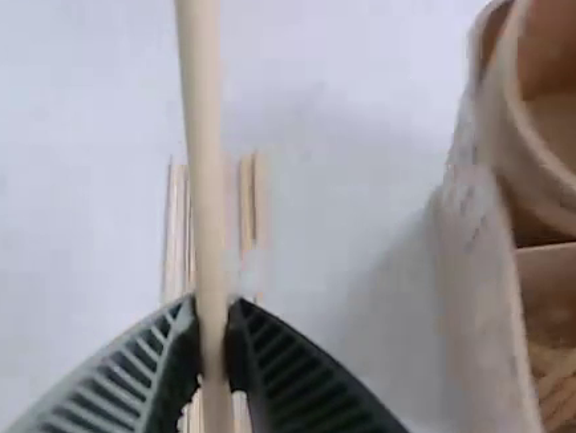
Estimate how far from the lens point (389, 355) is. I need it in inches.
12.3in

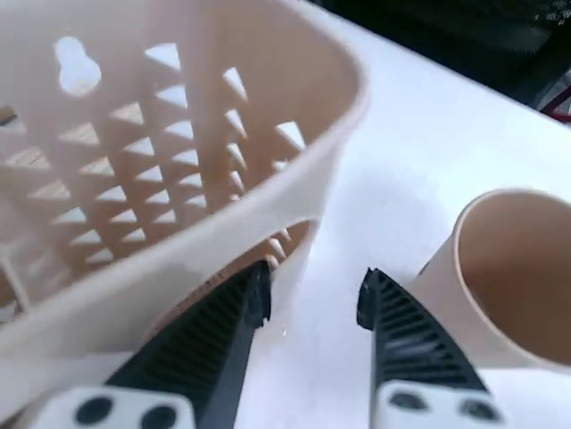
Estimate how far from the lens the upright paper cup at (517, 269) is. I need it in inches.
7.8in

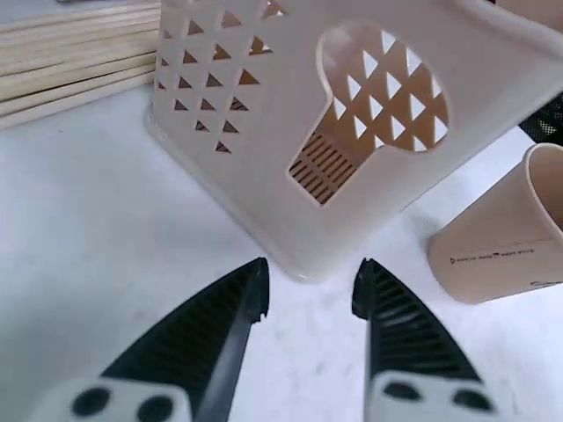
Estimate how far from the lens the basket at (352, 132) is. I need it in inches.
10.4in

